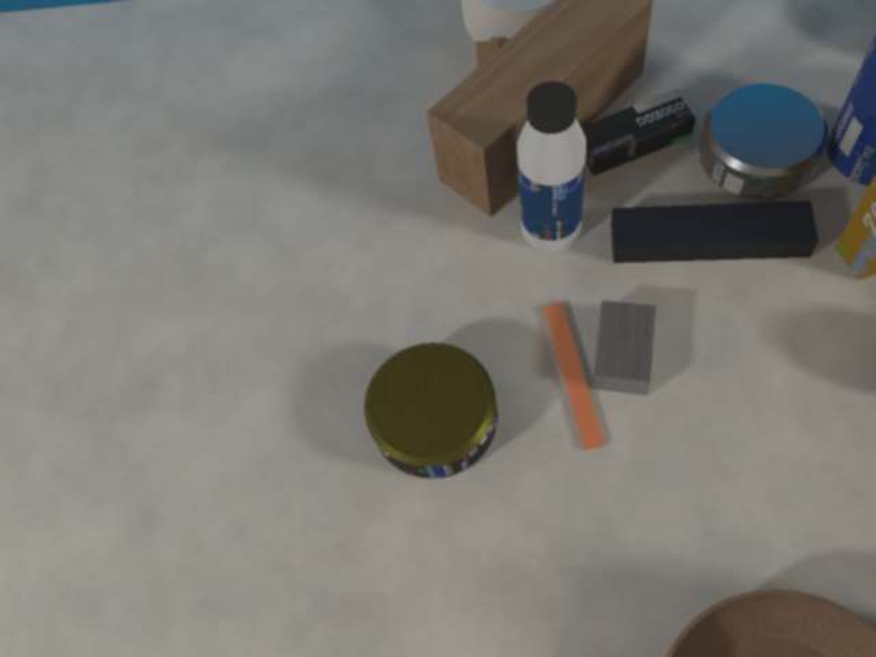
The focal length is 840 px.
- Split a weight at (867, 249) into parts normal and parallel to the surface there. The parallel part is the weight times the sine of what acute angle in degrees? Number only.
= 90
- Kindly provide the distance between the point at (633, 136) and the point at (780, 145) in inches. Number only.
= 4
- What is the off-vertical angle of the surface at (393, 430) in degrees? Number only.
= 90
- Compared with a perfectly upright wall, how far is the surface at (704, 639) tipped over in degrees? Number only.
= 37
